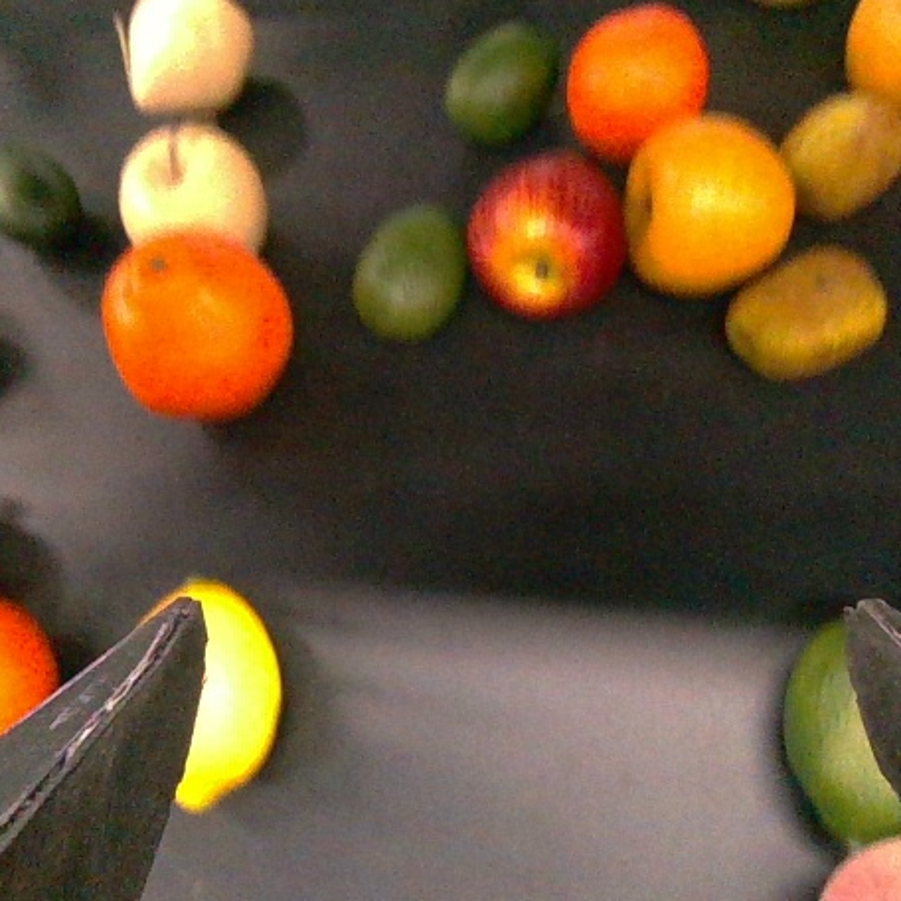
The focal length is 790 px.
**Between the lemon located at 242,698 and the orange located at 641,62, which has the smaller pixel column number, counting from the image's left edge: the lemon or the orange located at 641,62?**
the lemon

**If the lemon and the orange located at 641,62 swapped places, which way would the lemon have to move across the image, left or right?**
right

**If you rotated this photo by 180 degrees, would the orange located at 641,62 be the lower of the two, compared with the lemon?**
yes

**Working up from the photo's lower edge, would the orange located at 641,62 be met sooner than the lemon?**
no

